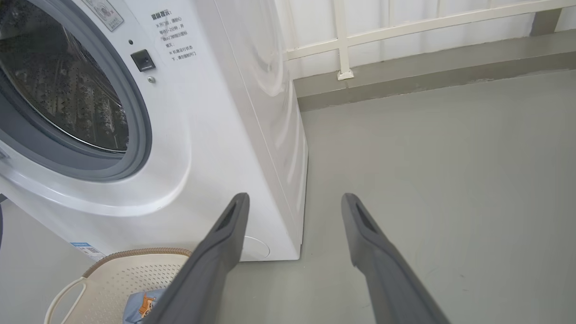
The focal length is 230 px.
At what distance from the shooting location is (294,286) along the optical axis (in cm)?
47.6

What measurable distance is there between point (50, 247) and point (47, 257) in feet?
0.10

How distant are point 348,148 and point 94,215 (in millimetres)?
682

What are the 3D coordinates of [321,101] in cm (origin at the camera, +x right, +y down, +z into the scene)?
(13.9, -25.6, 97.2)

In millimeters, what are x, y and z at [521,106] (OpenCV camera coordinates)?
(724, -173, 686)

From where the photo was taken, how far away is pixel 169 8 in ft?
0.71

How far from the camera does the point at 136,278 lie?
0.52 meters

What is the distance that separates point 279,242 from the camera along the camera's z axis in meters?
0.47

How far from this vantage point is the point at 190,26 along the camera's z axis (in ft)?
0.74

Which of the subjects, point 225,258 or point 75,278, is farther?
point 75,278

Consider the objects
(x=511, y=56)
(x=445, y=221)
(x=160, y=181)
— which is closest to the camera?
(x=160, y=181)

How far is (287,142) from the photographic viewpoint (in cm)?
48.5

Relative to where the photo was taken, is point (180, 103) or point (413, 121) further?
point (413, 121)

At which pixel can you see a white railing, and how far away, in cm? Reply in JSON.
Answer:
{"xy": [411, 25], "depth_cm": 85.2}

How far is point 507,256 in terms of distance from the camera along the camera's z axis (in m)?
0.41

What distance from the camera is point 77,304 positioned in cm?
43.0

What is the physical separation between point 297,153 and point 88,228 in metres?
0.51

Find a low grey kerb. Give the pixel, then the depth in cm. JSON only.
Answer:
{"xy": [435, 68], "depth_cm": 87.0}

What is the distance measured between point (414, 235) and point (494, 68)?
76.9 cm
